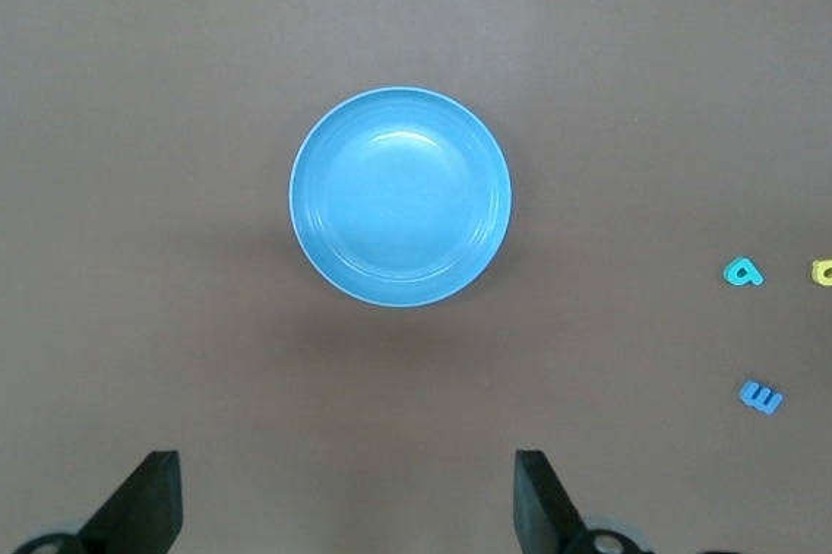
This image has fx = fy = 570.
viewer distance to the blue plate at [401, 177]:
52 centimeters
L/R of the blue plate w.r.t. gripper:
Right
